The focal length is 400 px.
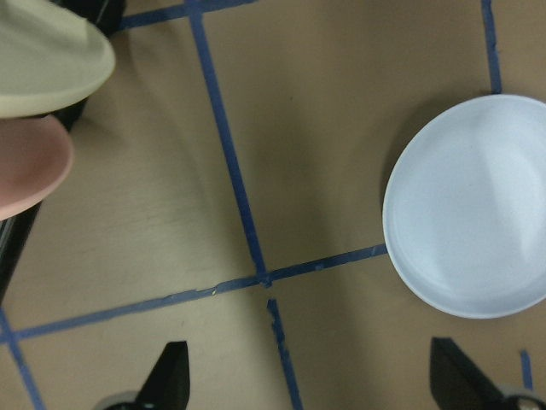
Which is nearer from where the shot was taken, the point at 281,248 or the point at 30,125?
the point at 30,125

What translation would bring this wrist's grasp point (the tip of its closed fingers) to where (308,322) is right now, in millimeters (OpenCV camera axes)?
(19, 54, 221)

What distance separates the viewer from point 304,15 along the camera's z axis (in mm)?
329

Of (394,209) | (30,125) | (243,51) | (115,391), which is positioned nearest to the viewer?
(30,125)

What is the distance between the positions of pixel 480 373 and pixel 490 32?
327mm

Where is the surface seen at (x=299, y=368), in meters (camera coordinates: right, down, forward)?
(0.024, 0.159, 0.389)

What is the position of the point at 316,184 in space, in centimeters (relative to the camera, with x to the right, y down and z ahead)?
(3.8, -2.0, 35.7)

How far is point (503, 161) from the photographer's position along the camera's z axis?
0.364 meters

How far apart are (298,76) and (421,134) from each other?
0.115 metres

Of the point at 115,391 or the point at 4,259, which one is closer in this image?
the point at 4,259

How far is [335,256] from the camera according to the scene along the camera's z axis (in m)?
0.371

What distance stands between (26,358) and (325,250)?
295mm

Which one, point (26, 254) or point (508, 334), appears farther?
point (508, 334)

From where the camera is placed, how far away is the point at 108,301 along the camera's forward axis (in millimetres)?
361

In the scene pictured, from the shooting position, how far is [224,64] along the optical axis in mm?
332

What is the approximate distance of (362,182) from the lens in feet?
1.180

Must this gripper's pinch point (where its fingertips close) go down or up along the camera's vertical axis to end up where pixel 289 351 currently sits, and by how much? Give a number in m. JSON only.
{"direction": "down", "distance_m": 0.083}

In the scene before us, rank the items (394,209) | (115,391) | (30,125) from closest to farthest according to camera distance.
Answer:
(30,125) < (394,209) < (115,391)

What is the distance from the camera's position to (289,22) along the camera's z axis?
329 millimetres

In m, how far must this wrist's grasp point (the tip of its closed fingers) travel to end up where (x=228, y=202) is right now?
0.210

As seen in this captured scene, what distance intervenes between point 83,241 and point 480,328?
39.0cm

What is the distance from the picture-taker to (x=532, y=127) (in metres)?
0.352

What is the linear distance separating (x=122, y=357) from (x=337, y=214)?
242mm

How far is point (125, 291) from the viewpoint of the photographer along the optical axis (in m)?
0.361

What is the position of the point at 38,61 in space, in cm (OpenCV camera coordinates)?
(-14.3, -8.8, 23.9)

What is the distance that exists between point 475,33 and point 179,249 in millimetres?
322

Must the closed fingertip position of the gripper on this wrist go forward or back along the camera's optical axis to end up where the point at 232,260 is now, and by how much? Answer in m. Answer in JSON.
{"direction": "forward", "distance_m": 0.203}
